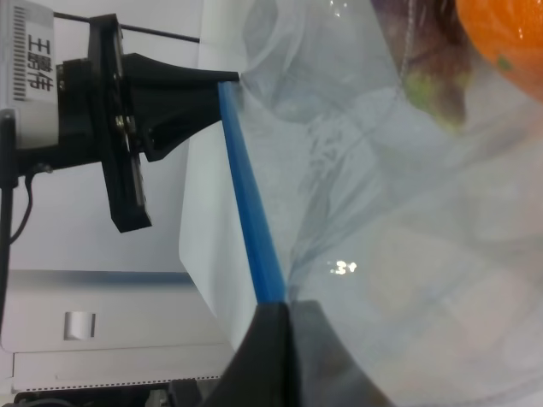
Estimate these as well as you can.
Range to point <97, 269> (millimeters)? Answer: That's 816 millimeters.
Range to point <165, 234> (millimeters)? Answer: That's 829 millimeters.
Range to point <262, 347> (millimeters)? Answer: That's 94 millimeters.
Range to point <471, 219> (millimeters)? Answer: That's 262 millimeters.
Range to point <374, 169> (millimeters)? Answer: That's 336 millimeters.
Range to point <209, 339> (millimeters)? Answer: That's 1390 millimeters.
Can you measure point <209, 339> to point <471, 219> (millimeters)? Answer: Close to 1215 millimeters.
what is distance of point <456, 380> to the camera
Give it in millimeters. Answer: Somewhere near 251 millimeters.
